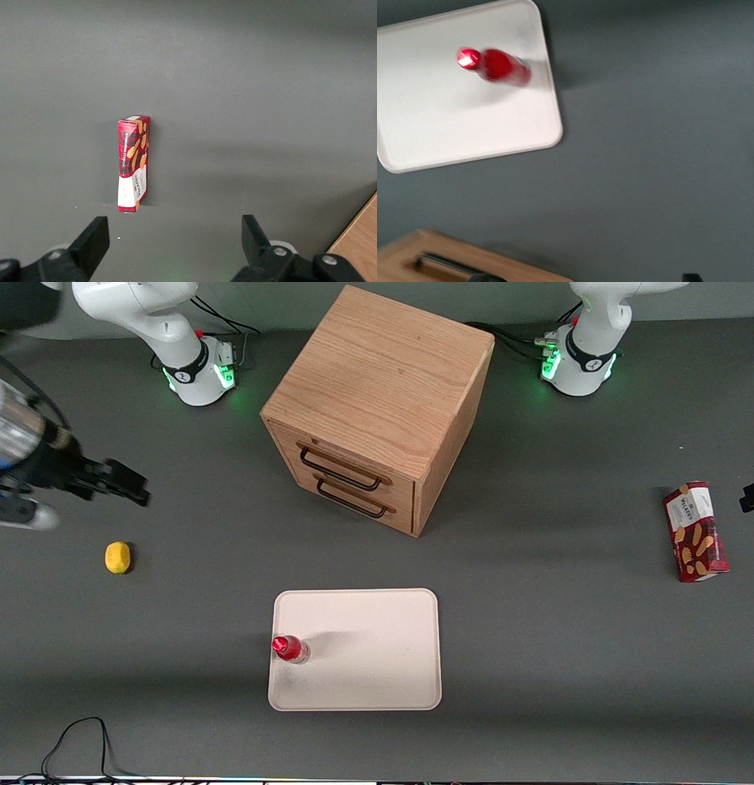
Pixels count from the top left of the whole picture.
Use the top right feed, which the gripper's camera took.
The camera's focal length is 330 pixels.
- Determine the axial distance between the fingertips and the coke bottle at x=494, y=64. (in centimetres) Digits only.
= 32.0
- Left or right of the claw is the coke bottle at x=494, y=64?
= left
